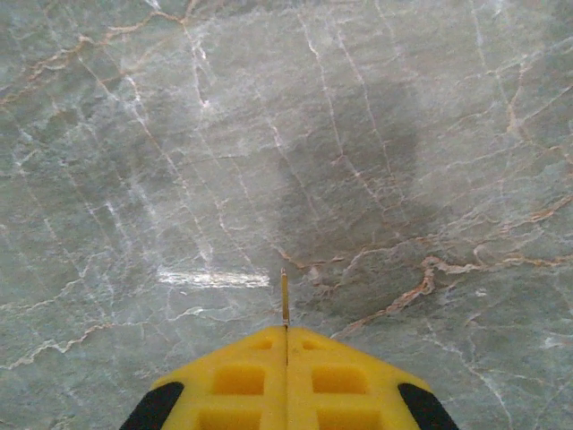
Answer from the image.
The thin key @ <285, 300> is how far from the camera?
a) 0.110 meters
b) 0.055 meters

a

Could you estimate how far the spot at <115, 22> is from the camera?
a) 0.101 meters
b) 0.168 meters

a

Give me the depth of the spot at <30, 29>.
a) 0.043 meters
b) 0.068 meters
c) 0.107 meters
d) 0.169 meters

c

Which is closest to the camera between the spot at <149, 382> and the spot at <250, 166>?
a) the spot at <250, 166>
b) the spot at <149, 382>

a

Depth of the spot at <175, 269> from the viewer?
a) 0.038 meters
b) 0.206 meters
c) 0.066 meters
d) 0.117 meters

d

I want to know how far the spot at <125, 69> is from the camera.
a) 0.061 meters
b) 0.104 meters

b

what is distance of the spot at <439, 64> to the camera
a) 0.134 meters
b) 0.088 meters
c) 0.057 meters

b

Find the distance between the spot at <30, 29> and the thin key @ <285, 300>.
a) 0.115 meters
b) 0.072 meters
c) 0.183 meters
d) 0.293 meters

a

